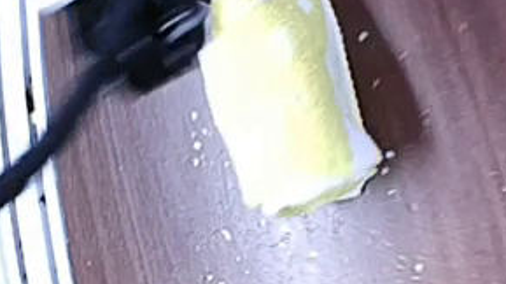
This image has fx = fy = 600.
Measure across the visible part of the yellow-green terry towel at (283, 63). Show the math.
True size: about 5.8 cm
Endpoints: (207, 88), (342, 44)
Size in pixels = sqrt((342 - 207)^2 + (88 - 44)^2) = 142 px
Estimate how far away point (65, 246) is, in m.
0.33
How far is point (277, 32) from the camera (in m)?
0.23
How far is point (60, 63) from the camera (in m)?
0.35
